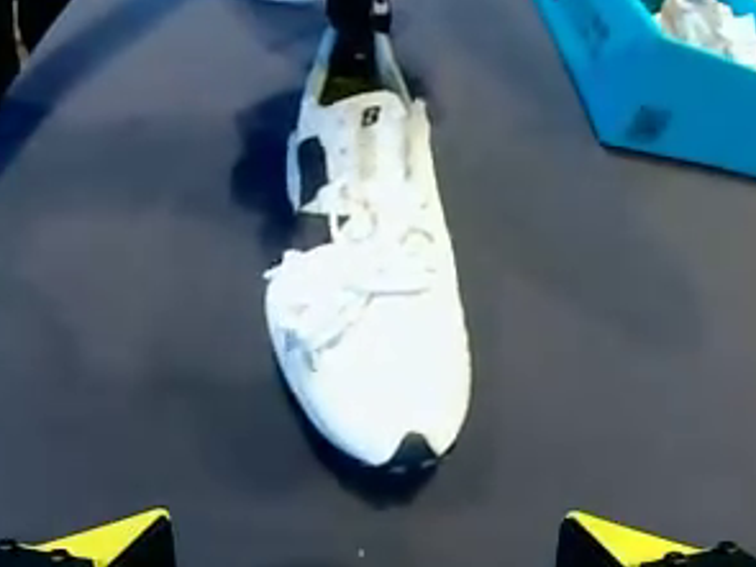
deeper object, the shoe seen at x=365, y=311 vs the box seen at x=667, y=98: the box
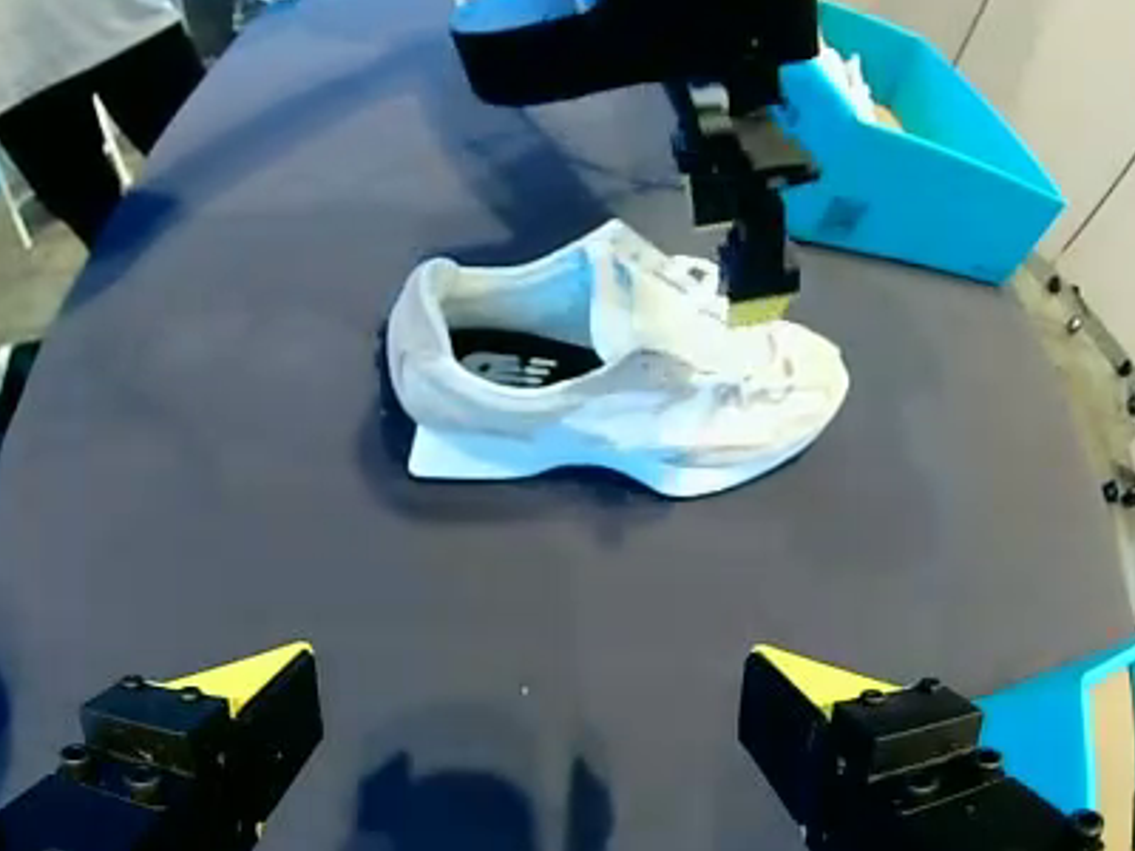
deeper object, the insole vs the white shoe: the insole
